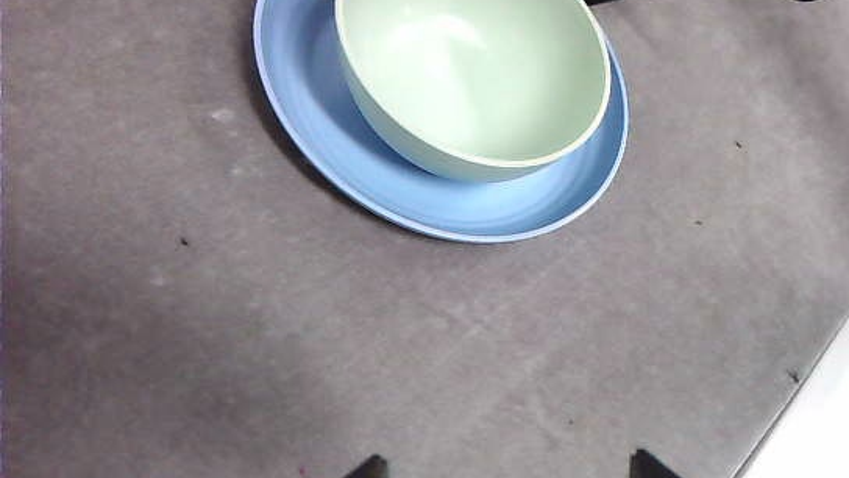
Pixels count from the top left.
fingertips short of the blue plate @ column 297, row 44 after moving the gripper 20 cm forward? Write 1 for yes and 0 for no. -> 1
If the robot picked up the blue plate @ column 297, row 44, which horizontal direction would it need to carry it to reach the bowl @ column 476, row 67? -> right
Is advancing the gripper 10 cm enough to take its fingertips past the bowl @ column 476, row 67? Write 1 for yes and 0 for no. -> 0
